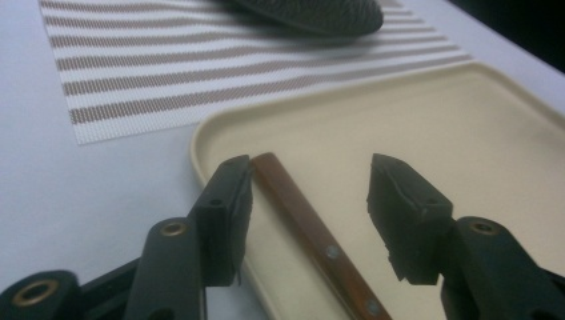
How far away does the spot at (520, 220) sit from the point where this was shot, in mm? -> Roughly 194 millimetres from the viewpoint.
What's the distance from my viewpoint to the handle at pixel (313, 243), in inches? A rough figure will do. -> It's about 5 inches away.
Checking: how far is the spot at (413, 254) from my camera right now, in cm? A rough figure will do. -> Its depth is about 7 centimetres.
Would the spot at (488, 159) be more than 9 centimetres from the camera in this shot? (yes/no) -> Yes.
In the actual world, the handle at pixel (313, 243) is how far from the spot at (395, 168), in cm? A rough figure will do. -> Roughly 6 centimetres.
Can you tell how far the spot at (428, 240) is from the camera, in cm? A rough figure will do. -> 7 centimetres or so.
